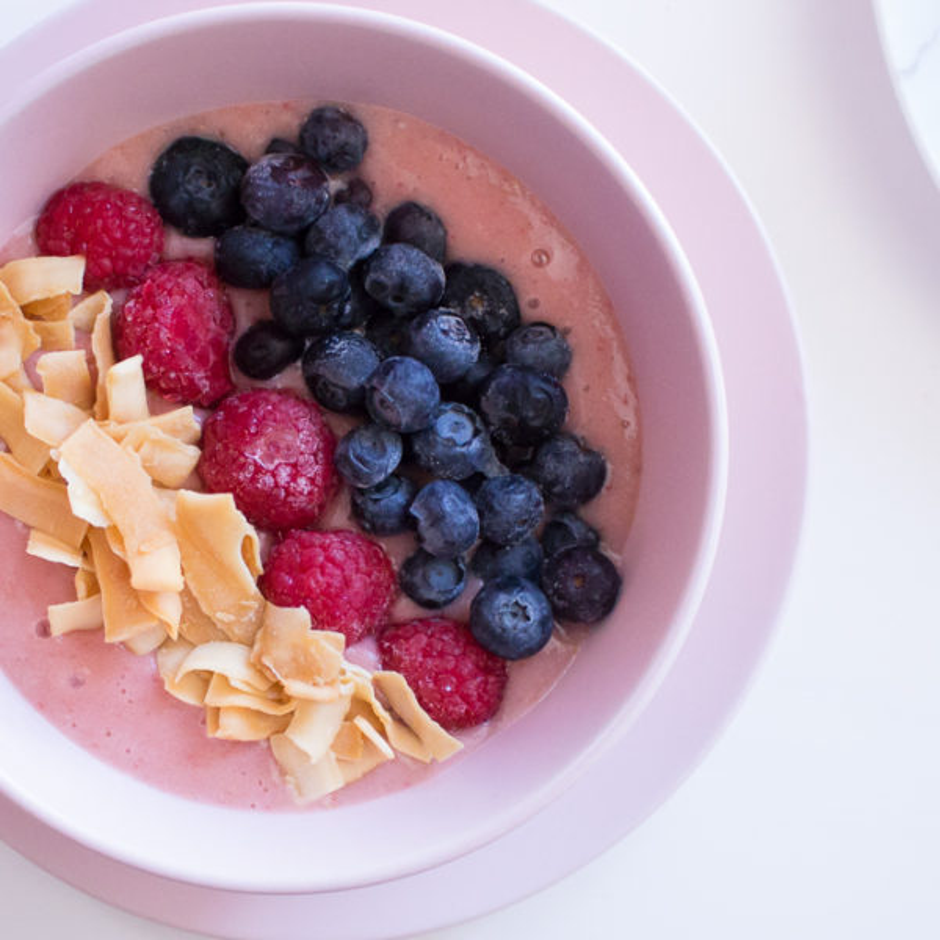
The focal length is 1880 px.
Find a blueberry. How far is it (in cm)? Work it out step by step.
Location: (198, 187)
Edge pixels: (182, 137), (215, 234)
Size in the image = √((215 - 182)² + (234 - 137)²) = 102 px
Actual size ≈ 1.7 cm
Depth = focal length × actual size / size in the image = 1880 × 1.7 / 102 = 31.3 cm
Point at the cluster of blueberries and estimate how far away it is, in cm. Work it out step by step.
Location: (409, 375)
Edge pixels: (207, 140), (588, 619)
Size in the image = √((588 - 207)² + (619 - 140)²) = 612 px
Actual size ≈ 10.2 cm
Depth = focal length × actual size / size in the image = 1880 × 10.2 / 612 = 31.3 cm
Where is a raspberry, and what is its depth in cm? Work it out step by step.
Location: (179, 332)
Edge pixels: (160, 263), (199, 403)
Size in the image = √((199 - 160)² + (403 - 263)²) = 145 px
Actual size ≈ 2.4 cm
Depth = focal length × actual size / size in the image = 1880 × 2.4 / 145 = 31.1 cm
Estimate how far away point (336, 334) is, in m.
0.31
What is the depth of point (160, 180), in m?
0.31
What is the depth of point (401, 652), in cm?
31.6
